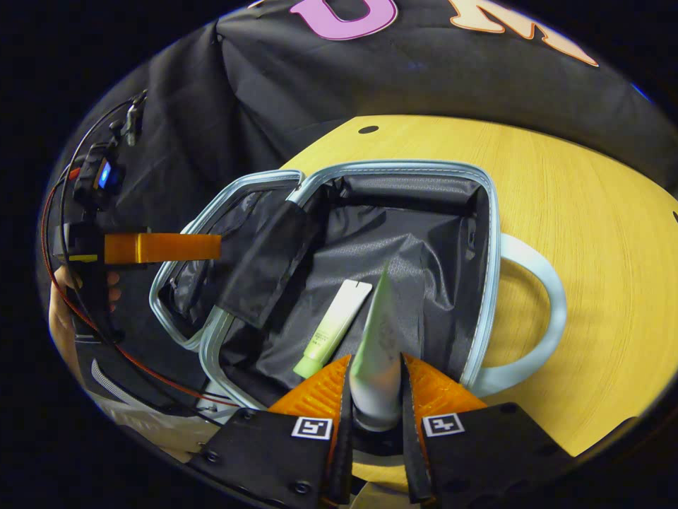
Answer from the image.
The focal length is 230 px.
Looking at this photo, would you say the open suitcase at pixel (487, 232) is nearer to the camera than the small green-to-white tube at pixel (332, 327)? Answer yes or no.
Yes
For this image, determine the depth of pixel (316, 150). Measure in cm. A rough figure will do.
52
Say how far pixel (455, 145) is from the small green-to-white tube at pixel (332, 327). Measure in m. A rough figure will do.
0.43
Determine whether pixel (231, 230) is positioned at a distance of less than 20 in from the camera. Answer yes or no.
Yes
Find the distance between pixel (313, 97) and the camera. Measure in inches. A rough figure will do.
21
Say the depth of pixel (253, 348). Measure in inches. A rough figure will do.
9
